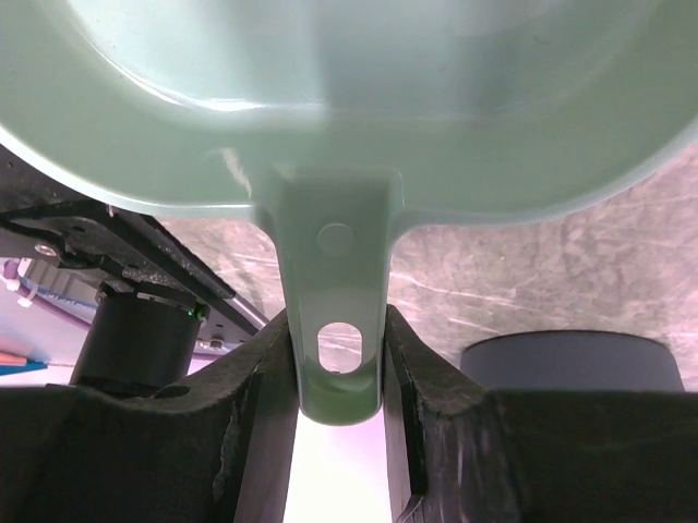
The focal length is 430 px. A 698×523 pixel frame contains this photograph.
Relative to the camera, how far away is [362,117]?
116 millimetres

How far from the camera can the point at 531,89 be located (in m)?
0.108

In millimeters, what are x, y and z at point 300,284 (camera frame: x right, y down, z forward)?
(-14, 6, 103)

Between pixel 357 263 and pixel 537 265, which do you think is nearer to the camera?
pixel 357 263

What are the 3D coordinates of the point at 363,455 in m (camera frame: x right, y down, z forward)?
(0.007, 0.226, 0.490)

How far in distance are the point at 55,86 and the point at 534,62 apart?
108mm

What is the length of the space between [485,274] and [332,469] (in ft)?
1.194

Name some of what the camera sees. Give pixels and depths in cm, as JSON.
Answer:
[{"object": "pale green dustpan", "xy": [361, 98], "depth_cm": 11.4}]

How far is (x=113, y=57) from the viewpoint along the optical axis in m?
0.100

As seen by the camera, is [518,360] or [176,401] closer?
[176,401]

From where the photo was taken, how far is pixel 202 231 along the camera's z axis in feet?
0.704

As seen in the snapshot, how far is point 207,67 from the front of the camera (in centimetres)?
10.5

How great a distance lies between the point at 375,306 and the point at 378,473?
439 mm

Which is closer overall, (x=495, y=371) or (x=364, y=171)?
(x=364, y=171)

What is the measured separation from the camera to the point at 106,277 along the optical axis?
10.18 inches

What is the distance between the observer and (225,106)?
0.113 meters

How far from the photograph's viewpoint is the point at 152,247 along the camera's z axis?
233 mm

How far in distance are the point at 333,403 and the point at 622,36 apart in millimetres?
119
